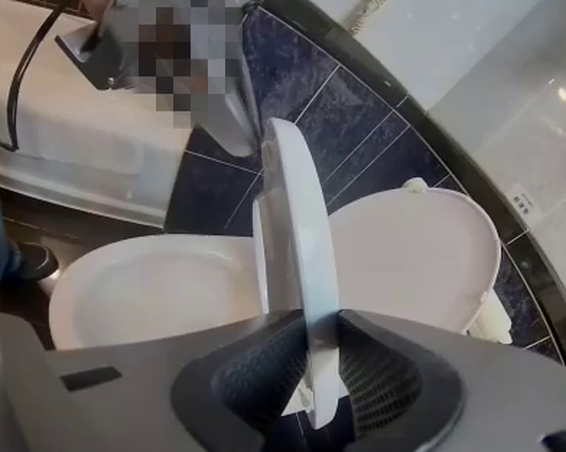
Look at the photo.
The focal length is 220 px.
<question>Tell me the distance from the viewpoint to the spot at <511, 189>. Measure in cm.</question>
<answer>32.8 centimetres from the camera.</answer>
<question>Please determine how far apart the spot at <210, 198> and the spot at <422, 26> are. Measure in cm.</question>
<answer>80.8 centimetres or so.</answer>
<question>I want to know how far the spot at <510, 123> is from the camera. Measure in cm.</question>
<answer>It's about 32.0 centimetres away.</answer>
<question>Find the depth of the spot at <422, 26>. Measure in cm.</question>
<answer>It's about 32.3 centimetres away.</answer>
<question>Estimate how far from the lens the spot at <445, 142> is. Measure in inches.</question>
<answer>Maybe 18.9 inches.</answer>
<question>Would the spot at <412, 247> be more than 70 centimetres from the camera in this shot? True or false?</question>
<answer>False.</answer>
